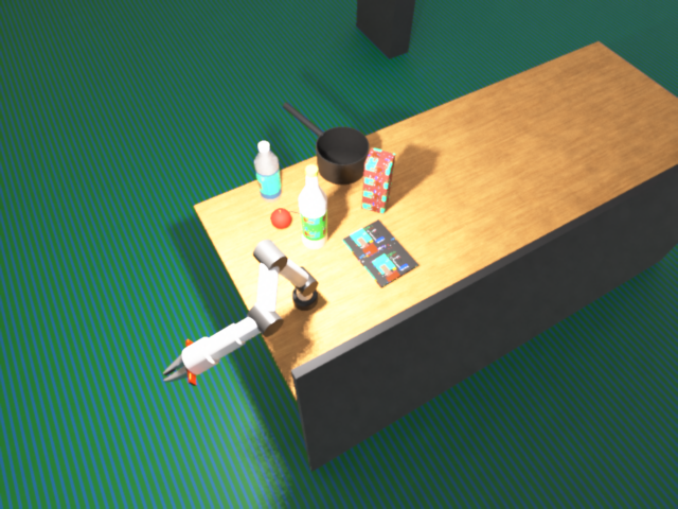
Please tell me the depth of the pot seen at 337,151 as seen from the camera. Answer in meters. Format: JSON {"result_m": 1.70}
Tell me the distance from the viewpoint to the book seen at 379,253. Answer in meters. Format: JSON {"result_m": 1.47}
Next, the distance between pixel 391,266 and the pot seen at 337,151. Answer in meters. Format: JSON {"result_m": 0.49}
Camera-to-bottle seen at 268,174 range in meters? Format: JSON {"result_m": 1.48}
2.4 m: is pixel 329,135 farther than that from the camera? Format: JSON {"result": false}
